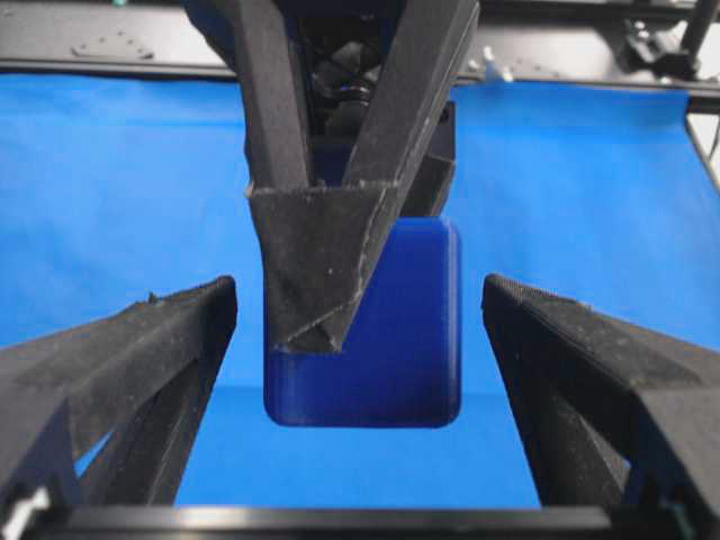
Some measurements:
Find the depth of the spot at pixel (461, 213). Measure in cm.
56.6cm from the camera.

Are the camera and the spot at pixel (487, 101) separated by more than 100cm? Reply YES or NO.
NO

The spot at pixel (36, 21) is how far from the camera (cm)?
The spot at pixel (36, 21) sits about 73.4cm away.

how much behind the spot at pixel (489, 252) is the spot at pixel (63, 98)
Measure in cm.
9.5cm.

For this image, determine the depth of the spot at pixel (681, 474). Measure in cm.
Approximately 8.3cm.

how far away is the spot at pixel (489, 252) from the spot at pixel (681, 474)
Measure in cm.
46.2cm

